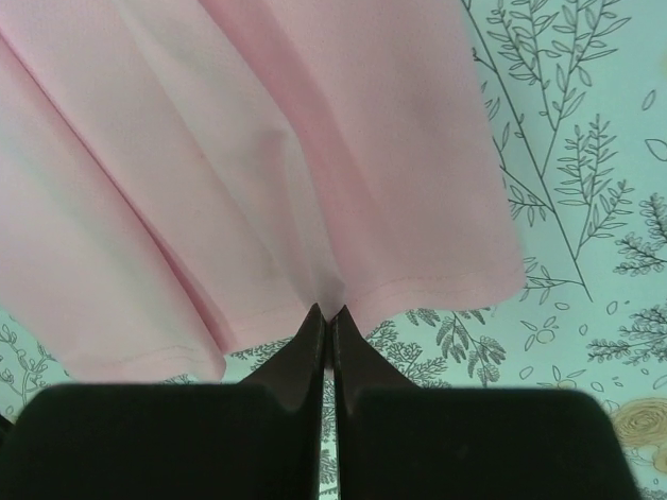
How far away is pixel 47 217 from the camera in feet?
0.551

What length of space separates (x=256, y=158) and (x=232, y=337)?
3.58 inches

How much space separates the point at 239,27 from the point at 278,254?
0.081 m

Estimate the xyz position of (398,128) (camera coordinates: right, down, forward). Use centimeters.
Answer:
(2.2, -4.1, 14.2)

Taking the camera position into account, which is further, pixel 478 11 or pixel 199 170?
pixel 199 170

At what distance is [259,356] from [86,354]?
0.086 meters

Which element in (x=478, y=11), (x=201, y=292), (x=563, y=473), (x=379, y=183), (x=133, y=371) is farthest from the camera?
(x=133, y=371)

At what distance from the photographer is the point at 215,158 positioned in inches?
5.94

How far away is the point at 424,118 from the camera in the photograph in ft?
0.456

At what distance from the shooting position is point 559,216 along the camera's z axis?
156 millimetres

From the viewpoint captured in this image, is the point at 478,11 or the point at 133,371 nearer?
the point at 478,11

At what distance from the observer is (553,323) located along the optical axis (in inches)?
7.19

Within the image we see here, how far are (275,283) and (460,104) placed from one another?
101 millimetres

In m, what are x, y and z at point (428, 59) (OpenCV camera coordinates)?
(0.030, -0.059, 0.130)

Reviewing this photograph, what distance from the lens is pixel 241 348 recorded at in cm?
20.0

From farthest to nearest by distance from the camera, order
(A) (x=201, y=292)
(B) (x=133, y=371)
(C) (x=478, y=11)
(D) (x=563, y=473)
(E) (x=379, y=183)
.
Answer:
1. (B) (x=133, y=371)
2. (A) (x=201, y=292)
3. (E) (x=379, y=183)
4. (C) (x=478, y=11)
5. (D) (x=563, y=473)

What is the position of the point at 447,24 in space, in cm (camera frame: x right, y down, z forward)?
(3.4, -6.7, 12.5)

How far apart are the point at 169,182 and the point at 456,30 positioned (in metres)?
0.113

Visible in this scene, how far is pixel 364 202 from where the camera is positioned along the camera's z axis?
0.510 feet

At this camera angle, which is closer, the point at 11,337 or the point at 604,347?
the point at 604,347

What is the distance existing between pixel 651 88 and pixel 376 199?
94mm

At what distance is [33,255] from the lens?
0.178 metres

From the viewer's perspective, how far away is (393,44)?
12.9cm
